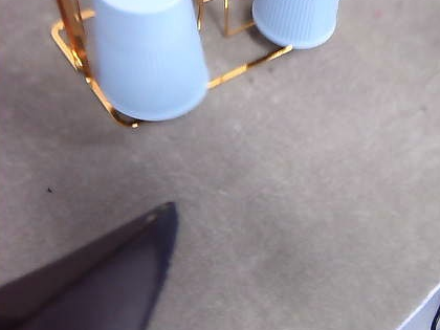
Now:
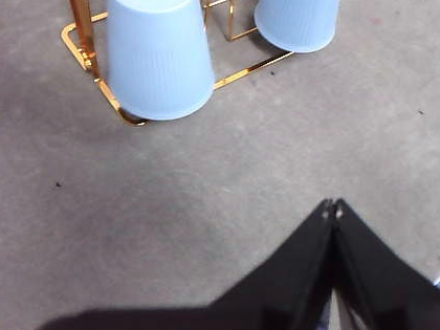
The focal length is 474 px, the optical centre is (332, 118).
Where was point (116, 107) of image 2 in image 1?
[108, 108]
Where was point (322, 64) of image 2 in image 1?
[322, 59]
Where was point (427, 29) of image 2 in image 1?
[431, 21]
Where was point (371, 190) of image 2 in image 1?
[372, 190]
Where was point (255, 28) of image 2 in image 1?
[252, 23]
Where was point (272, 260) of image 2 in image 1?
on the gripper
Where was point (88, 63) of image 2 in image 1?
[79, 63]
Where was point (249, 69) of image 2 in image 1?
[247, 66]
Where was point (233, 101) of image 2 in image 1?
[229, 99]
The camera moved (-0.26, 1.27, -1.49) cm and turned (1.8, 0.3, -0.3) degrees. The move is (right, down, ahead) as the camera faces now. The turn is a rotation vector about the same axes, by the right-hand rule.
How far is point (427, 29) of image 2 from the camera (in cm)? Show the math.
Match in image 1: (431, 21)
Lens distortion: small
Corrected for the turn = (431, 21) rotated by (-1.8, -0.3, 0.3) degrees = (428, 37)
Shift in y = 37 - 29 = 8 px, too small to triangulate
Depth by eye ≈ 59.3 cm
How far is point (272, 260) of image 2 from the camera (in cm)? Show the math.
Match in image 1: it moves with the camera, so can't triangulate
Depth by eye ≈ 9.5 cm
